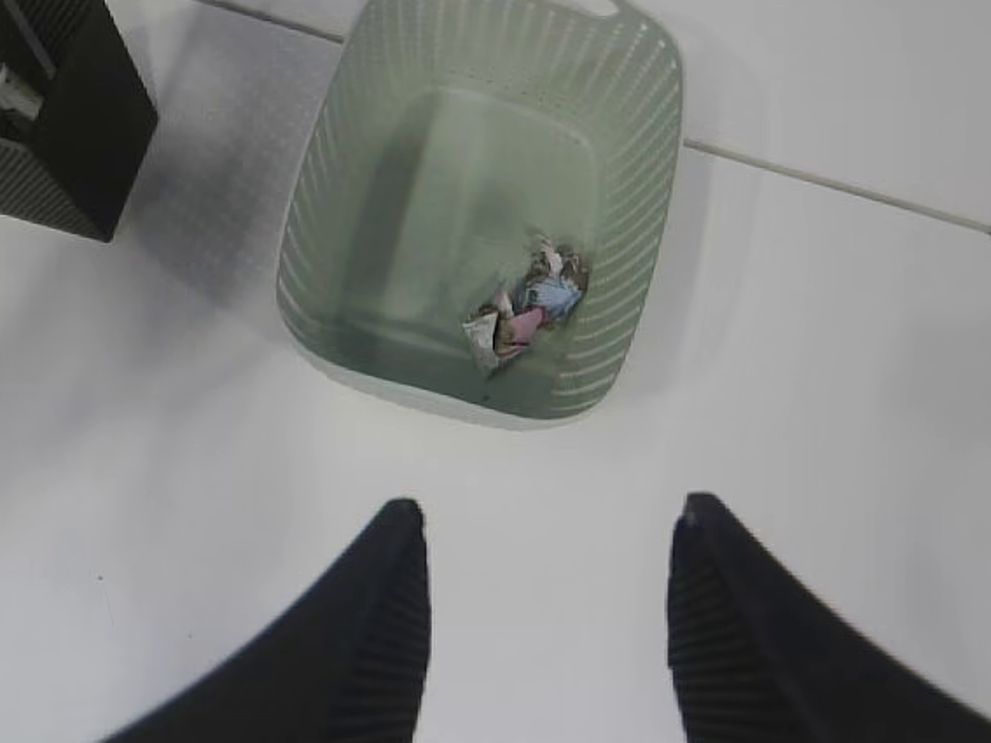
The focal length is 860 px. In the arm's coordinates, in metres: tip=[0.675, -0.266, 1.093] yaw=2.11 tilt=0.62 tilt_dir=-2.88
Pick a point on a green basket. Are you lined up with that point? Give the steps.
Green basket: at (366, 166)
Going straight down, the gripper lands at: (414, 497)
Gap right in the picture ≈ -0.027 m
Gap up in the picture ≈ 0.169 m
Picture right, in the arm's axes = (cos(yaw), sin(yaw)) = (cos(2.11), sin(2.11)) = (-0.513, 0.858)
Picture up, in the arm's axes = (-sin(yaw), cos(yaw)) = (-0.858, -0.513)
Move = gap right · picture right + gap up · picture up = -0.027 · (-0.513, 0.858) + 0.169 · (-0.858, -0.513) = (-0.131, -0.110) m
New position = tip + move = (0.675, -0.266) + (-0.131, -0.110) = (0.544, -0.376) m
Length of the move = √((-0.131)² + (-0.110)²) = 0.171 m
Lined up (within 0.02 m)? 0.171 ≥ 0.02, so no
